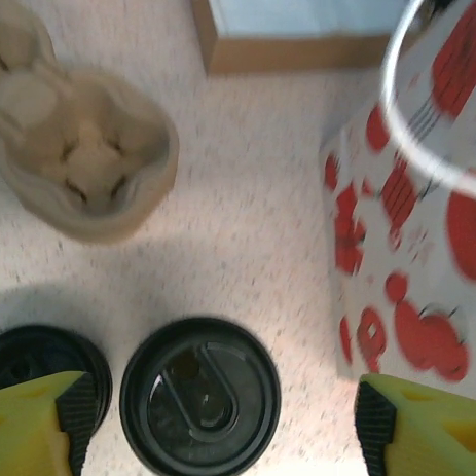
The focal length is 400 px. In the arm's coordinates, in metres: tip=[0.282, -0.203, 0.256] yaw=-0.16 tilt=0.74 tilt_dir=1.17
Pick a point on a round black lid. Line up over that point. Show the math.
Round black lid: at (198, 399)
Where the gripper would land: (173, 366)
Offset right in the picture ≈ 0.014 m
Offset up in the picture ≈ -0.016 m
Picture right, in the arm's axes = (cos(yaw), sin(yaw)) = (cos(-0.16), sin(-0.16)) = (0.987, -0.159)
Picture up, in the arm's axes = (-sin(yaw), cos(yaw)) = (0.159, 0.987)
Move = offset right · picture right + offset up · picture up = 0.014 · (0.987, -0.159) + (-0.016) · (0.159, 0.987) = (0.011, -0.018) m
New position = tip + move = (0.282, -0.203) + (0.011, -0.018) = (0.293, -0.221) m
Distance to move = √(0.011² + (-0.018)²) = 0.021 m
Lined up before the move (within 0.02 m)? 0.021 ≥ 0.02, so no
